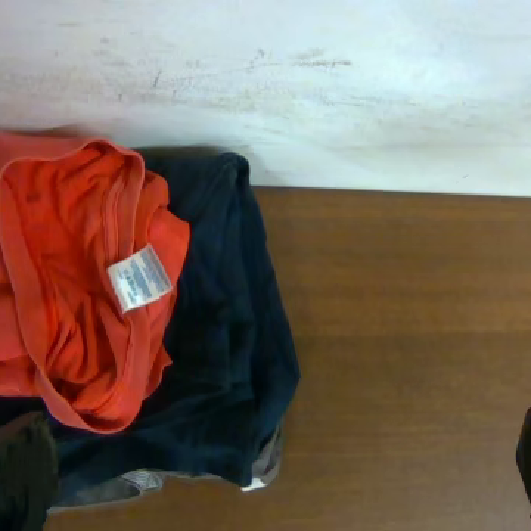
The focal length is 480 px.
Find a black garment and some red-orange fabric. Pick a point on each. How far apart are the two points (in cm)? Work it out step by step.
Black garment: pixel (198, 432), depth ≈ 31.8 cm
Red-orange fabric: pixel (42, 207), depth ≈ 31.8 cm
Difference across the image ≈ 18.3 cm
Depth difference = 31.8 - 31.8 = 0.0 cm
Straight-line distance = sqrt(difference across the image^2 + depth difference^2) = sqrt(18.3^2 + 0.0^2) = 18.3 cm
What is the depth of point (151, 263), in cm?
31.5
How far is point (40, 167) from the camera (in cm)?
32.1
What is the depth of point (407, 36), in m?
0.30
